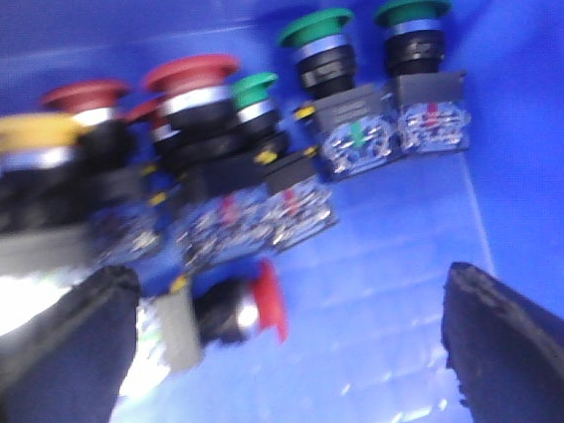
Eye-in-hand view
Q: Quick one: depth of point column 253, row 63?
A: The camera sees point column 253, row 63 at a depth of 246 mm.
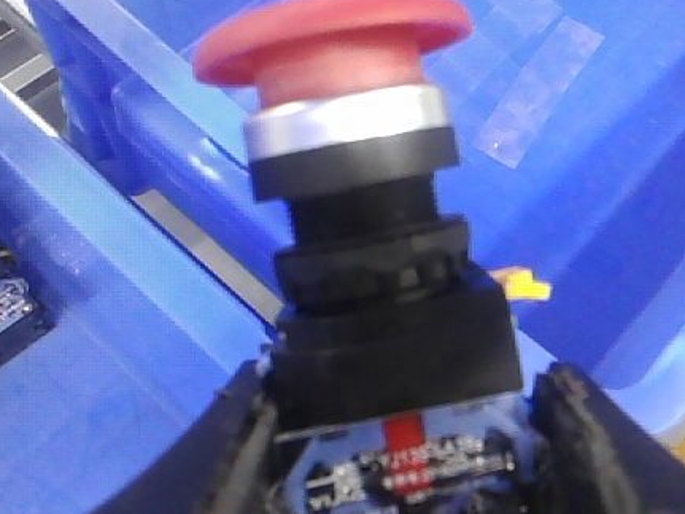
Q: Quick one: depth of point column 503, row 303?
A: The camera sees point column 503, row 303 at a depth of 104 mm.
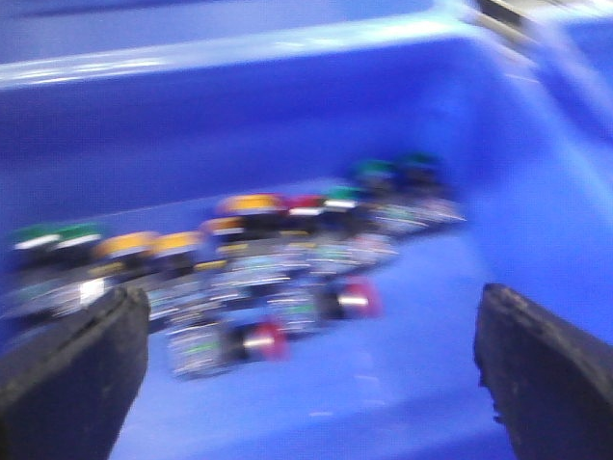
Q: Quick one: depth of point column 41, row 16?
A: The camera sees point column 41, row 16 at a depth of 584 mm.
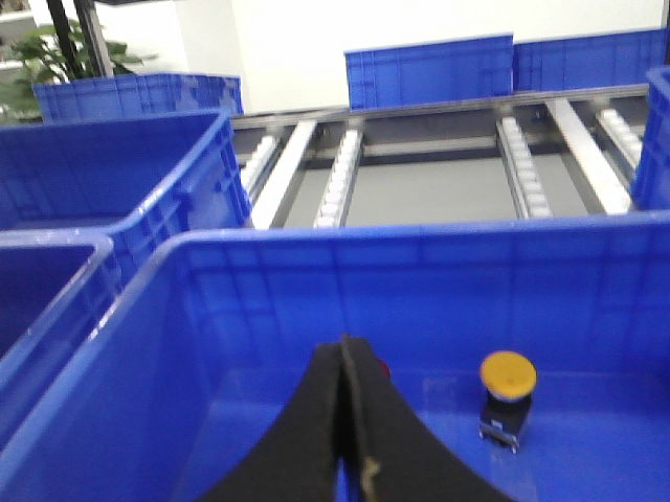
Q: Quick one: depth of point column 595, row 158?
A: The camera sees point column 595, row 158 at a depth of 777 mm.
